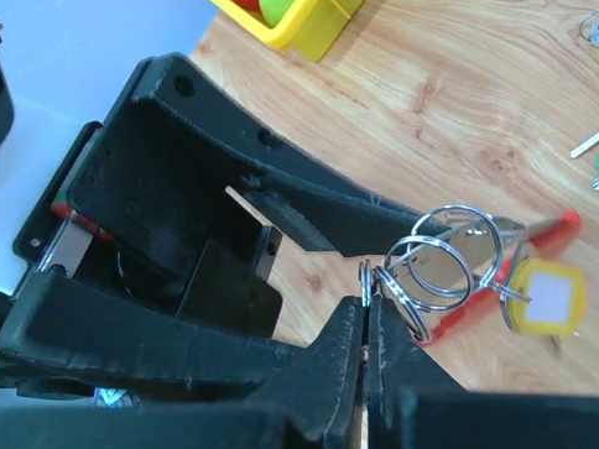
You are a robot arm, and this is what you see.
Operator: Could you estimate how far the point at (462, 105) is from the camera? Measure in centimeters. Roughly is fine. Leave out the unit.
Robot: 38
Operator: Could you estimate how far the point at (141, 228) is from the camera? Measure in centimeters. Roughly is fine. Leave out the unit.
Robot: 18
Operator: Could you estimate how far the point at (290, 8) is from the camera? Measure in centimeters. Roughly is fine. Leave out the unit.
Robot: 44
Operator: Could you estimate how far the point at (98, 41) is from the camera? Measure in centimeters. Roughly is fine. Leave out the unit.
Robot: 64
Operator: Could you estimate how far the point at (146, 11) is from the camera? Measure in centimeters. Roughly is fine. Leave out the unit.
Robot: 64
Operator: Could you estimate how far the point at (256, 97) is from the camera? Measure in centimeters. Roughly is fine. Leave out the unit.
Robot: 54
